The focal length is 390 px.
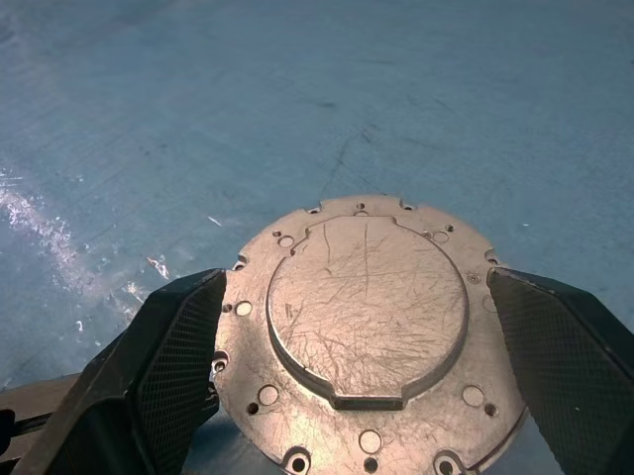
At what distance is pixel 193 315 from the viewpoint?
3.22 inches

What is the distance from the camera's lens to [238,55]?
316 mm

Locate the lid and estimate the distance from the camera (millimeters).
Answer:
(368, 327), 96 millimeters

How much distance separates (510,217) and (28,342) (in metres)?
0.219

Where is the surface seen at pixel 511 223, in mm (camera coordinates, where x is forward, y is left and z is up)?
(179, -90, 7)

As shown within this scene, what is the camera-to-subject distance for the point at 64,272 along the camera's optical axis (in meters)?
0.186

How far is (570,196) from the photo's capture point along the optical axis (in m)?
0.186

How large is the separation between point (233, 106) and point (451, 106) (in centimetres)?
14.3

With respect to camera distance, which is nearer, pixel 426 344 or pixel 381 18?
pixel 426 344

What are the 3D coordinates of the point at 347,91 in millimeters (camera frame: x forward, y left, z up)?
(266, -22, 100)

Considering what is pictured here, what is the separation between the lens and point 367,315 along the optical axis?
98mm

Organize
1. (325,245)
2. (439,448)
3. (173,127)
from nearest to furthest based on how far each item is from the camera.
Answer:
(439,448) < (325,245) < (173,127)

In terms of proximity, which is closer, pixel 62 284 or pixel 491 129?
pixel 62 284

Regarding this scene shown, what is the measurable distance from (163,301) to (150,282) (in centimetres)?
11.1

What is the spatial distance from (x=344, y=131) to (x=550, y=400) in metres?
0.190

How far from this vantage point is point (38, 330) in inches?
6.56

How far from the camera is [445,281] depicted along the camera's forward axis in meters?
0.103

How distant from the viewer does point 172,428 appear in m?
0.070
